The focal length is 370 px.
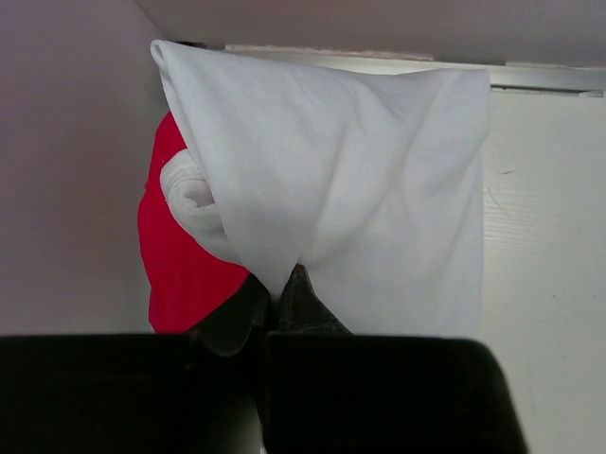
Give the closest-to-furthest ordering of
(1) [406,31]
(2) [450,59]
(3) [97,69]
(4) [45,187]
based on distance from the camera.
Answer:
(4) [45,187], (3) [97,69], (1) [406,31], (2) [450,59]

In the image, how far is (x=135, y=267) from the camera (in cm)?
40.2

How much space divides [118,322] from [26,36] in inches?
10.28

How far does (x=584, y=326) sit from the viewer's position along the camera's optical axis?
36.0cm

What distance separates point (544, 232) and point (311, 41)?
306 millimetres

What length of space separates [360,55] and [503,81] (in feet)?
0.492

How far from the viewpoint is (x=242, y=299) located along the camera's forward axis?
0.103 metres

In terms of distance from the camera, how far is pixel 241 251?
0.453ft

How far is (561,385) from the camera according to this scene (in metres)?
0.359

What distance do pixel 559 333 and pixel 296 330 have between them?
0.390m

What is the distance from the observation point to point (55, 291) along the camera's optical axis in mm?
289

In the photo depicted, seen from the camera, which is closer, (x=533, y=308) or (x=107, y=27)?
(x=107, y=27)

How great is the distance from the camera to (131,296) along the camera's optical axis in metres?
0.398

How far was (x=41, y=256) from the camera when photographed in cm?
27.1

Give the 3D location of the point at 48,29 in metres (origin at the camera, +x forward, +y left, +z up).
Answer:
(0.258, 0.173, 0.141)

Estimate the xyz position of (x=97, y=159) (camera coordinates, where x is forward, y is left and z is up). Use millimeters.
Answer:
(323, 174, 63)

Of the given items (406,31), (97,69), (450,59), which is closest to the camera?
(97,69)

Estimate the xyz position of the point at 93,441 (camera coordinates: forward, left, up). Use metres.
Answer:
(0.029, 0.016, -0.017)

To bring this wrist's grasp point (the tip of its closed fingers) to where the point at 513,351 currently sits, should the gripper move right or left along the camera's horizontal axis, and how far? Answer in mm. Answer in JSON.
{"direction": "right", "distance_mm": 222}

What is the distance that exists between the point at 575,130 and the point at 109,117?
0.451m

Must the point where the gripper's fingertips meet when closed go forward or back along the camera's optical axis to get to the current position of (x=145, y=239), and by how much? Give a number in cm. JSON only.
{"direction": "forward", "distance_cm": 13.5}

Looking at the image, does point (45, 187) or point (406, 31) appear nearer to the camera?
point (45, 187)

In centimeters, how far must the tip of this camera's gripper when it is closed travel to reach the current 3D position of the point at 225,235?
2.7

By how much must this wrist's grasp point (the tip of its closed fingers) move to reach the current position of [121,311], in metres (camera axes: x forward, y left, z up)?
(0.234, 0.175, -0.067)

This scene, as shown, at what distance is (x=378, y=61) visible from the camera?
15.53 inches

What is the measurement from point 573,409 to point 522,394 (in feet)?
0.156

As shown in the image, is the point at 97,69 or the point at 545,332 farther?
the point at 545,332
